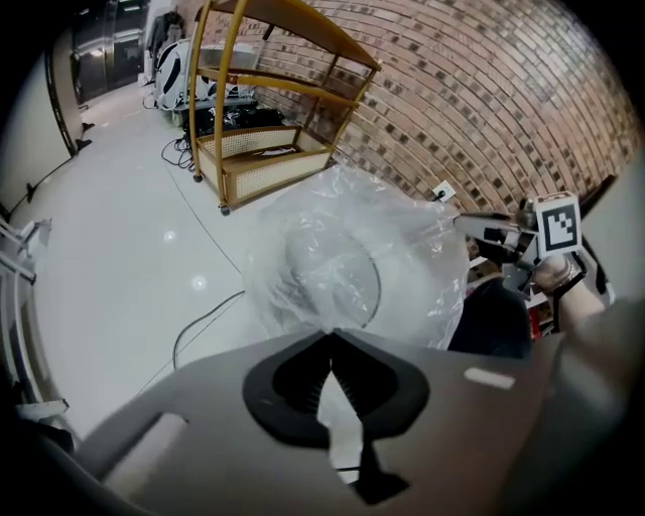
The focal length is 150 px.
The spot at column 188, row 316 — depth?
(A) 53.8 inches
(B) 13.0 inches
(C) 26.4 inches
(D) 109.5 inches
B
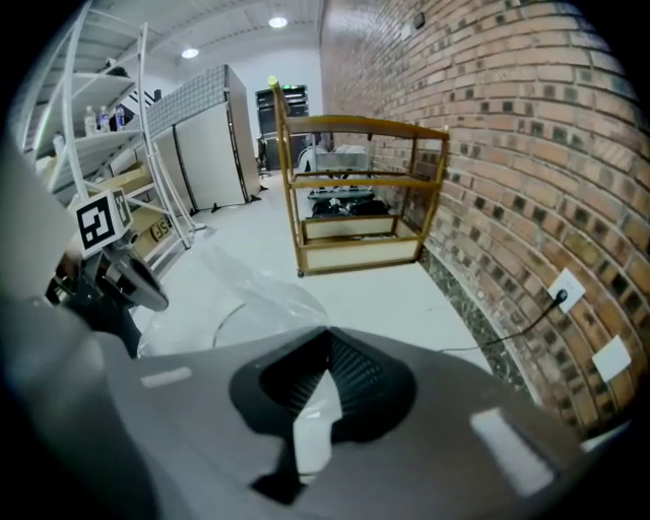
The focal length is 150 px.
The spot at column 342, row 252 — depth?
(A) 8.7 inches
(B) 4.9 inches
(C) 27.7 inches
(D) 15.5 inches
C
